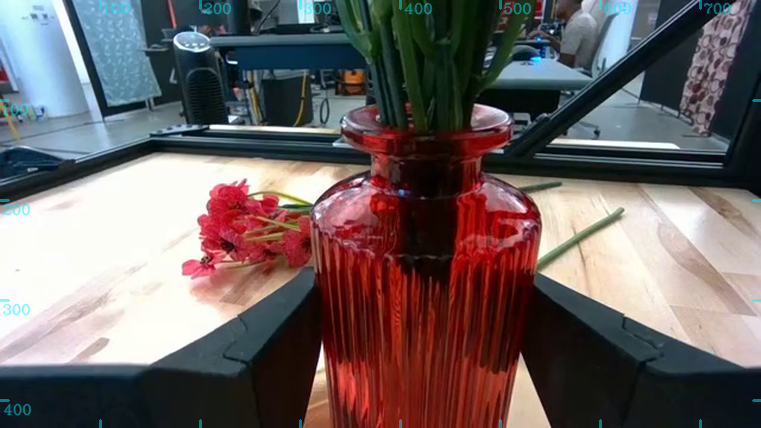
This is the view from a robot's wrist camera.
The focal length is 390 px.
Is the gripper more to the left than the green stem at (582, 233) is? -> yep
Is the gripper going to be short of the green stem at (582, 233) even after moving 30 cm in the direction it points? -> nope
